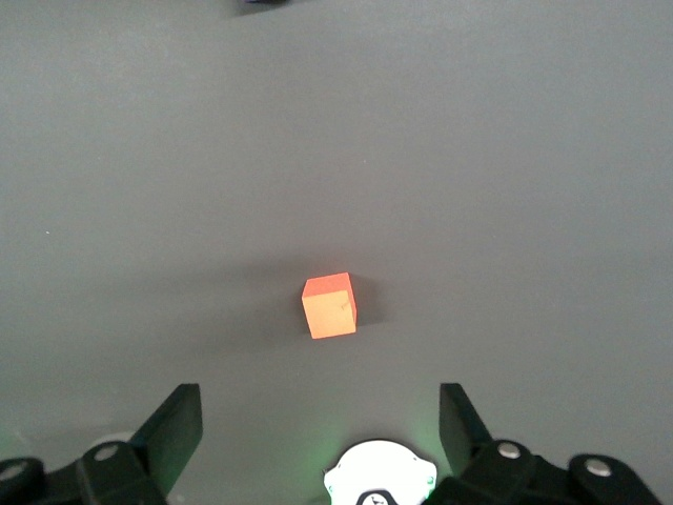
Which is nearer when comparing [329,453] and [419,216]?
[419,216]

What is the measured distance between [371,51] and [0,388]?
777mm

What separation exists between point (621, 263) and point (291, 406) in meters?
0.526

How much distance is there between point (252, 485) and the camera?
0.708 meters

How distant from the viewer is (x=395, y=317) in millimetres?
591

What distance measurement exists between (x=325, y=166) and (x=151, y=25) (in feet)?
0.869

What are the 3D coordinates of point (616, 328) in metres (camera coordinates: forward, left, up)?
(0.581, -0.400, -0.108)

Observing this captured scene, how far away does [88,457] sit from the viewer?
0.107 metres

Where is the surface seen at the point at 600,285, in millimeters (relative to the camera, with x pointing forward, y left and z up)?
(561, -364, -44)

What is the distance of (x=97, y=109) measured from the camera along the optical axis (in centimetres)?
51.6

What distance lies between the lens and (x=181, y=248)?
1.875ft

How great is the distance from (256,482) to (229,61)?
66.9cm

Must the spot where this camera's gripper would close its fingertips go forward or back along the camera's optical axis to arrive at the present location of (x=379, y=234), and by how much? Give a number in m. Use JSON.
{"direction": "forward", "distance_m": 0.388}

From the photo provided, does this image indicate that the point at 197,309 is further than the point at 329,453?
No

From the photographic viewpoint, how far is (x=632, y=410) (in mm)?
624

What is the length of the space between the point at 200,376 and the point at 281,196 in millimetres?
320

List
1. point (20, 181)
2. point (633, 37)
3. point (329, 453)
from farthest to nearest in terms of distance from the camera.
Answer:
1. point (329, 453)
2. point (20, 181)
3. point (633, 37)

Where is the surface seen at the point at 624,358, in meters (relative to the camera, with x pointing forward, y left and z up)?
(0.596, -0.421, -0.154)

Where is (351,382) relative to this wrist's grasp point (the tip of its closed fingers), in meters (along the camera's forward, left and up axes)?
(0.467, -0.030, -0.139)

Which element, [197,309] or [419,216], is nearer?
[419,216]

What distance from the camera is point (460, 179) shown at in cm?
52.3

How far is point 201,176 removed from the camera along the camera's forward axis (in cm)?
53.8

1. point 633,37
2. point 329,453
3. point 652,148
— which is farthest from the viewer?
point 329,453

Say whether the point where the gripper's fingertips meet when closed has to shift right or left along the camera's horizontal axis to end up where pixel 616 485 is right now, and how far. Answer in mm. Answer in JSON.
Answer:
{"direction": "right", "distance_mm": 72}

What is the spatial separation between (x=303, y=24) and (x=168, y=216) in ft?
0.989

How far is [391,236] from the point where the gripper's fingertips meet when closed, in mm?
406

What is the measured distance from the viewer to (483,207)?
1.752 ft
